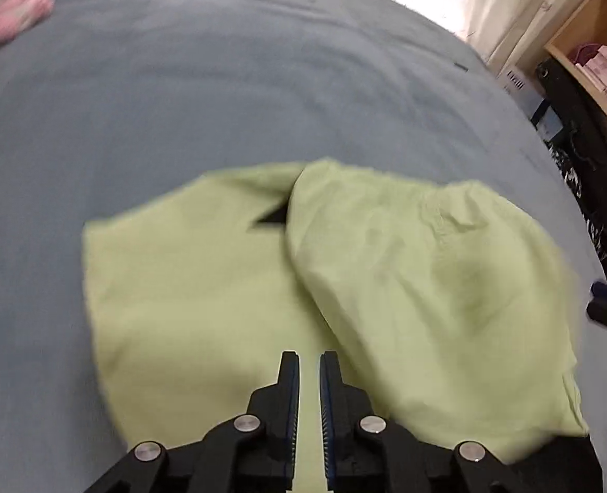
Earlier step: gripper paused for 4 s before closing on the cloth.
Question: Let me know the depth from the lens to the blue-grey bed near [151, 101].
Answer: Roughly 31 centimeters.

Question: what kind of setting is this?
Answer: It looks like an indoor room, probably a bedroom.

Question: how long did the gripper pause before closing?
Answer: It paused for 4 s before closing.

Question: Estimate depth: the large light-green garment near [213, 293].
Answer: Roughly 23 centimeters.

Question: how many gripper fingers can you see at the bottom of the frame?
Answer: Two black fingers.

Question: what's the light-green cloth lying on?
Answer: A blue-grey sheet.

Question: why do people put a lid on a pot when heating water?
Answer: The lid traps heat and steam, so the water boils sooner.

